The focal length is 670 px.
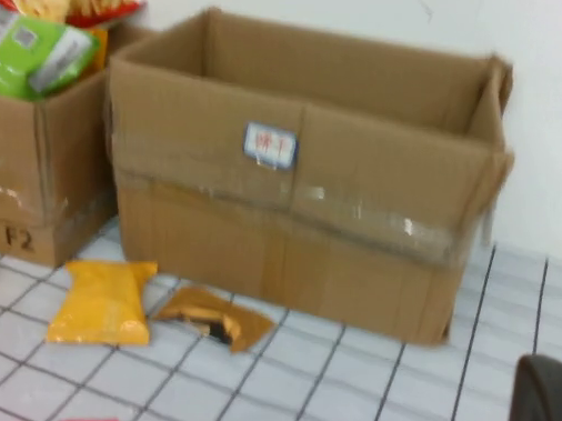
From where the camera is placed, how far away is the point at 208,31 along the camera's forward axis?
59.7 centimetres

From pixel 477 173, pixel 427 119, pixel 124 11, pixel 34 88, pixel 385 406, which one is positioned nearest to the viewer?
pixel 477 173

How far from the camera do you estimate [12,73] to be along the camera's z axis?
0.504 m

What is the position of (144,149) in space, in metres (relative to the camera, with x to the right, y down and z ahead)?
(-0.098, -0.044, 0.490)

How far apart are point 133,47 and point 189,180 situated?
10.6cm

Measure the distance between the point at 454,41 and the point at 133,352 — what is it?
36.7 centimetres

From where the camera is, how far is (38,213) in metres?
0.520

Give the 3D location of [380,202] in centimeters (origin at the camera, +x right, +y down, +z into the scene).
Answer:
(6.7, -0.5, 45.0)

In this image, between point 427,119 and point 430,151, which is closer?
point 430,151

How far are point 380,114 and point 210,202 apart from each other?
181 millimetres

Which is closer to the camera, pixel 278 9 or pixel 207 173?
pixel 207 173

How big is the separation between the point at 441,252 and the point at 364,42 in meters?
0.201

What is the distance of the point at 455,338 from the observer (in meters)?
0.546

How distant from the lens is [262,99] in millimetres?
439

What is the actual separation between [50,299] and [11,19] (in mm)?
210

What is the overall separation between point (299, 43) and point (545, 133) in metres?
0.233

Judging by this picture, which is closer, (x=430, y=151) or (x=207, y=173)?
(x=430, y=151)

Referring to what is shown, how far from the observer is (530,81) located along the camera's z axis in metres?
0.580

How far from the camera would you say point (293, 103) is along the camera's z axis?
17.10 inches

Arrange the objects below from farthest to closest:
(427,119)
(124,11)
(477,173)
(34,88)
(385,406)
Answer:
1. (124,11)
2. (427,119)
3. (34,88)
4. (385,406)
5. (477,173)

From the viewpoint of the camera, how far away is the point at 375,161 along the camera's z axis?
435 millimetres

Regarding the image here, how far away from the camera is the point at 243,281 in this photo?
53.8 centimetres

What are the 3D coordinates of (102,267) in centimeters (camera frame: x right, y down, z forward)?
(-13.6, 4.3, 51.7)
